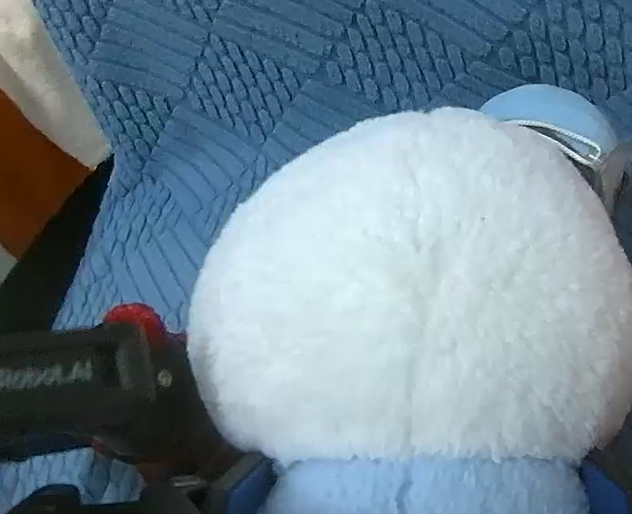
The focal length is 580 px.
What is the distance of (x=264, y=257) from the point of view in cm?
12.3

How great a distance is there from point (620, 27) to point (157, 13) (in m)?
0.251

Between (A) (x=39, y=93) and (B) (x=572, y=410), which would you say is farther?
(A) (x=39, y=93)

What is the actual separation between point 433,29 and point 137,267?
0.235m

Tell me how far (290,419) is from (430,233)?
0.150ft

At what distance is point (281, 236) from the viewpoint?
12.3 cm

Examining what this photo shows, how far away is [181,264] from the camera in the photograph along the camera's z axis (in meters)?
0.360

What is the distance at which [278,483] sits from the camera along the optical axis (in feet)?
0.359

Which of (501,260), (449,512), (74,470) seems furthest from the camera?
(74,470)

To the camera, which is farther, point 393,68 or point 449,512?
point 393,68

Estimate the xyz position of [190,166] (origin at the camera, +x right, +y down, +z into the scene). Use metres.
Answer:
(-0.090, -0.064, 0.406)

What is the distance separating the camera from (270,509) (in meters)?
0.102

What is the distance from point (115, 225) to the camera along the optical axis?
41.5cm

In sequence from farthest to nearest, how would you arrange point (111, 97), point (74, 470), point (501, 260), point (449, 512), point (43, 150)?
point (43, 150), point (111, 97), point (74, 470), point (501, 260), point (449, 512)

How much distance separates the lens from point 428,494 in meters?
0.092

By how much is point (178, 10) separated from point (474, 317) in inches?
11.05

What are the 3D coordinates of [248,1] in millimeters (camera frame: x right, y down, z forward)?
(-41, -139, 296)

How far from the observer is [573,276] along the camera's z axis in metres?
0.110

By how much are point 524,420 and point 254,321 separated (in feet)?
0.185

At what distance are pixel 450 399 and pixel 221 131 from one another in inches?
12.28

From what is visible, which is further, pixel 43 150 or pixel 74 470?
pixel 43 150

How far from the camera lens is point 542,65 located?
263 millimetres

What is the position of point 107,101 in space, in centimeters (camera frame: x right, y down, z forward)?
(-14.7, -10.8, 37.8)
